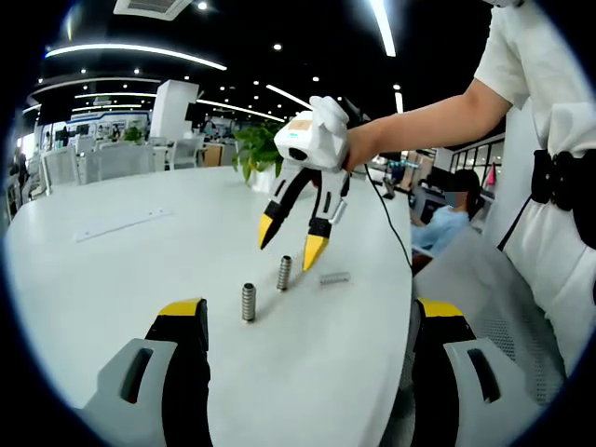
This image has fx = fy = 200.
- Now determine: the point at (383, 325) or the point at (335, 301), which is farther from the camera?
= point at (335, 301)
- Along the viewing direction, how far away is the point at (321, 107) (m)? Number only.
= 0.177
- Find the depth of the point at (170, 281). In m, please. Number only.
= 0.232
- Which one is closer to the lens, the point at (182, 139) or the point at (309, 293), in this image?
= point at (309, 293)
